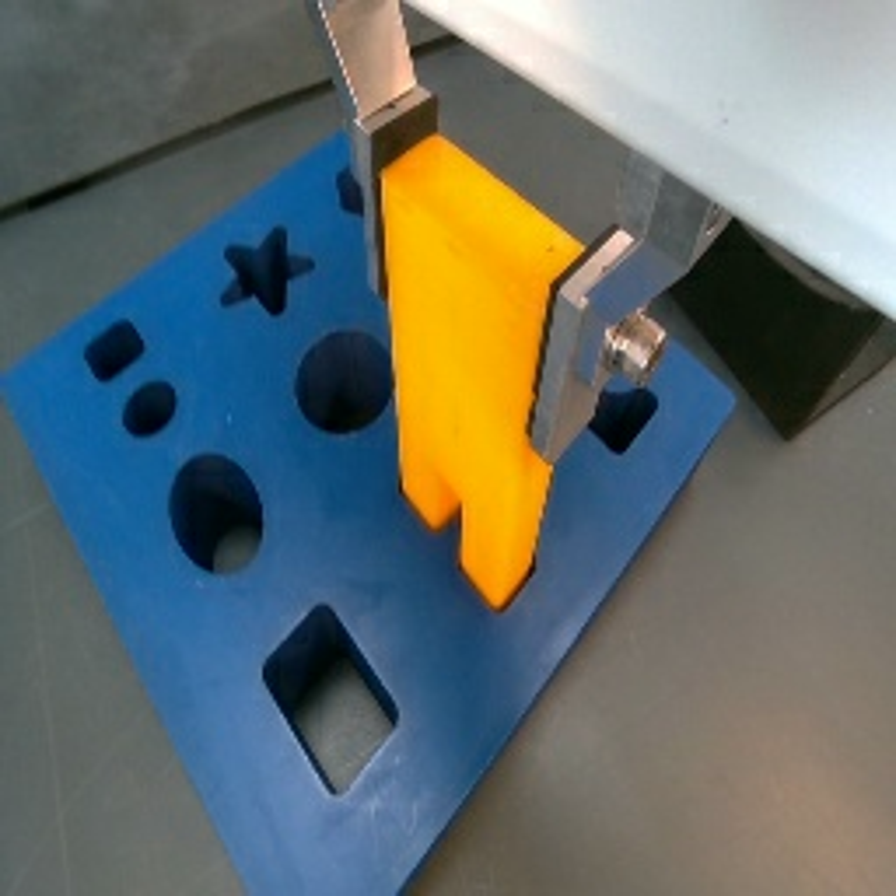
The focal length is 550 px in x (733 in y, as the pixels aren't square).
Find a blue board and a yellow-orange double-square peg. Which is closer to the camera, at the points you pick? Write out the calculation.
Blue board: pixel (344, 568), depth ≈ 20.2 cm
Yellow-orange double-square peg: pixel (470, 267), depth ≈ 12.2 cm
Comparison: 12.2 < 20.2
Answer: yellow-orange double-square peg
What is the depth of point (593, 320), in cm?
10.1
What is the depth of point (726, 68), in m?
0.064
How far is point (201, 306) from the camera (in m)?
0.253
